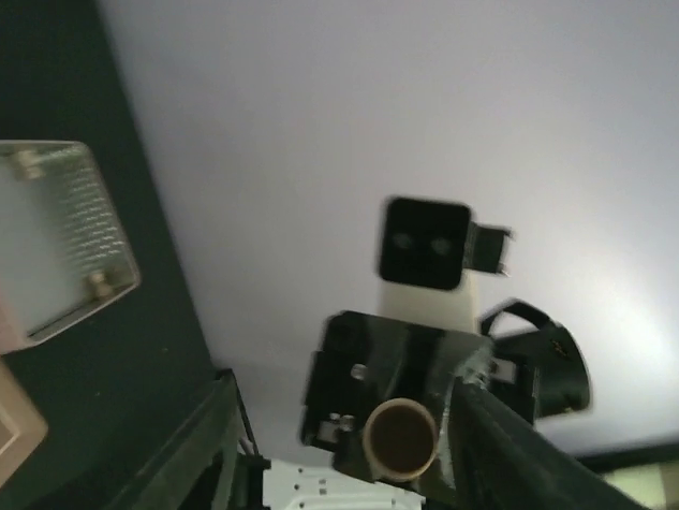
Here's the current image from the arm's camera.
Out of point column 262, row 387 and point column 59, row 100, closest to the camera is point column 59, row 100.
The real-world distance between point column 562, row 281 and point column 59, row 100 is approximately 30.4 inches.
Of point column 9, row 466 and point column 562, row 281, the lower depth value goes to point column 9, row 466.
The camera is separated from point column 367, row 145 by 27.2 inches.
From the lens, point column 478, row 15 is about 25.2 inches away.
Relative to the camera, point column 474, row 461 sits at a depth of 3.2 inches.
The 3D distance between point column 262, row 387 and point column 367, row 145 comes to 18.5 inches.
